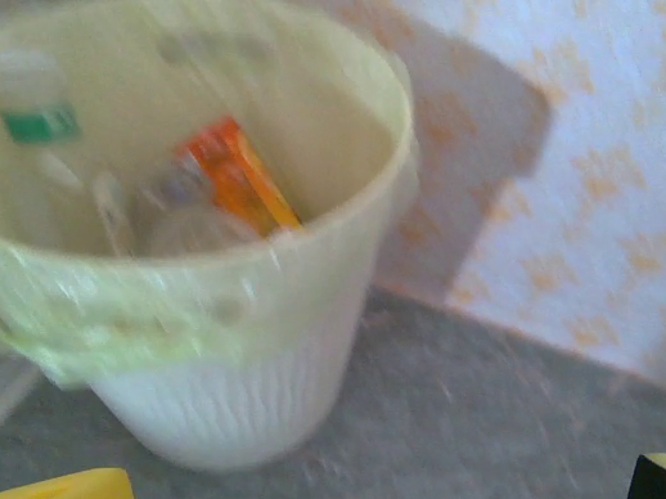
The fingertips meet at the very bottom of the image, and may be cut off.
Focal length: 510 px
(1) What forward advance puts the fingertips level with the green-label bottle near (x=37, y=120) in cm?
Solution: 25.0
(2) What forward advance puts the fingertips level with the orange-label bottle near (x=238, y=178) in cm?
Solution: 32.4
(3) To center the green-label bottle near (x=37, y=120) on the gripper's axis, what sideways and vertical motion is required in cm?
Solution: 21.0 left / 3.5 up
